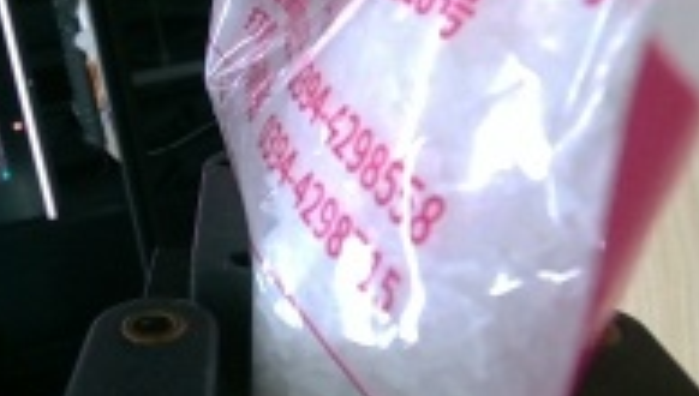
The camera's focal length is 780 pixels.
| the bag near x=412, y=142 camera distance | 6.5 centimetres |
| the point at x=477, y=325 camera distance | 6.2 centimetres |
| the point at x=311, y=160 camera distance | 7.5 centimetres |
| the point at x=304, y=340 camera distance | 7.3 centimetres |
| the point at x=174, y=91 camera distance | 166.4 centimetres |
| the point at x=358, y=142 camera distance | 7.0 centimetres |
